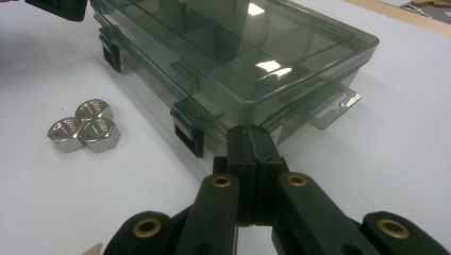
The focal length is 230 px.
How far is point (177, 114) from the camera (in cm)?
12.6
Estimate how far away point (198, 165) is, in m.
0.148
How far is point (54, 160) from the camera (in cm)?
14.9
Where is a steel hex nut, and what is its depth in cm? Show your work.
Position in the image: (100, 133)
Endpoints: (88, 122), (113, 146)
Size in pixels = √((113 - 88)² + (146 - 122)²) = 35 px
True size ≈ 2.4 cm
Distance = focal length × true size / size in pixels = 230 × 2.4 / 35 = 15.8 cm
